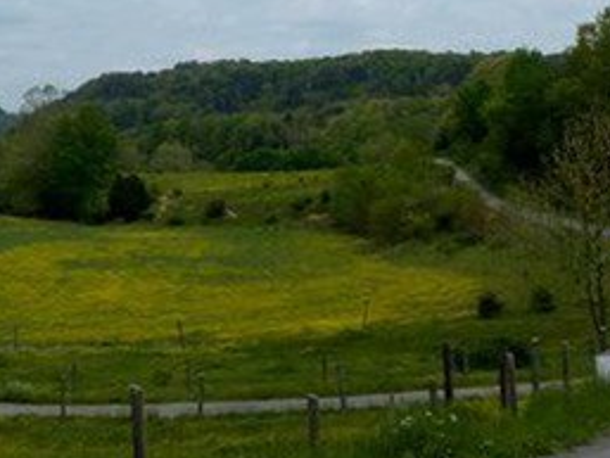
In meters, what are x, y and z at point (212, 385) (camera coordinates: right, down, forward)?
(-2.49, 4.19, 39.54)

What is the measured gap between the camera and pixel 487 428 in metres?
19.0

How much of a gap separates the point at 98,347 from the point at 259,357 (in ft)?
29.3

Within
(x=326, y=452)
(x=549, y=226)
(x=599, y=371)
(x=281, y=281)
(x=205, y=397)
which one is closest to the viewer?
(x=326, y=452)

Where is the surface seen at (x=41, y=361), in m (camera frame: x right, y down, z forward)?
(-8.80, 4.46, 48.82)

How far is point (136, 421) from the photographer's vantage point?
14.6m

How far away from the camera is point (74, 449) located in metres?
28.4

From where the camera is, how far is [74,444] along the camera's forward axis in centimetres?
3003

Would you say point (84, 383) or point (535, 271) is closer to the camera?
point (84, 383)

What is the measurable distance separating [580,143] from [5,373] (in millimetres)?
18514

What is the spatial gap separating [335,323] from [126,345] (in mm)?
8414

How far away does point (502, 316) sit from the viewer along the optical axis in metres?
53.0

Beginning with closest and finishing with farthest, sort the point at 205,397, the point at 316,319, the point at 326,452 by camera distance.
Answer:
the point at 326,452
the point at 205,397
the point at 316,319

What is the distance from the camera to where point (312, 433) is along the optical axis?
18.3 meters

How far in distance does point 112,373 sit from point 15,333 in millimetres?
16487

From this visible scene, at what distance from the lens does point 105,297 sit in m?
73.9

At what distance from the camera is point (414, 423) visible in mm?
17277

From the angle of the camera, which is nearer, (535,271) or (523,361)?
(523,361)

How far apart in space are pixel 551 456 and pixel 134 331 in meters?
42.2

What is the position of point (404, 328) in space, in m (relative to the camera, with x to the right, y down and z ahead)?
(3.39, 3.48, 52.40)

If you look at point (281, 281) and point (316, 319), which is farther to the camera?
point (281, 281)

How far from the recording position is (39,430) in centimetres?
3320

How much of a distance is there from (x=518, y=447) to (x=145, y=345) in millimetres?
37057
